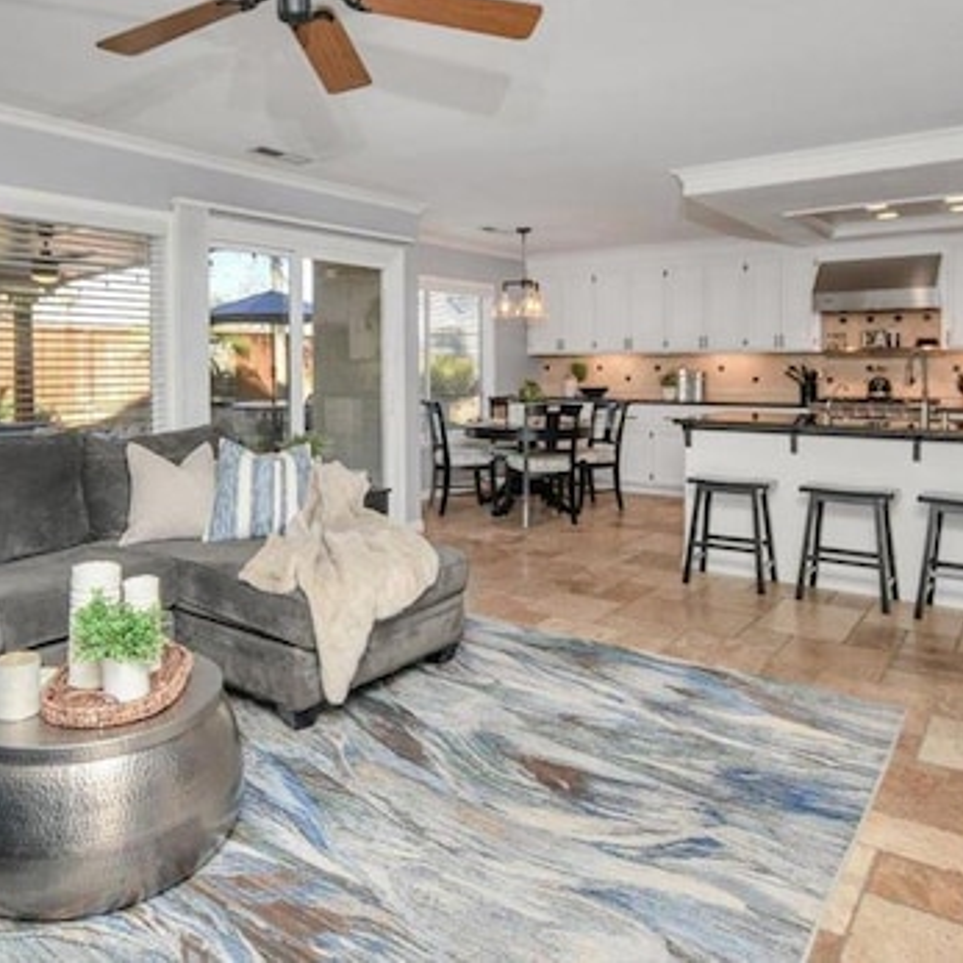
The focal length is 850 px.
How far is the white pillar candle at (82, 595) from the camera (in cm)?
235.4
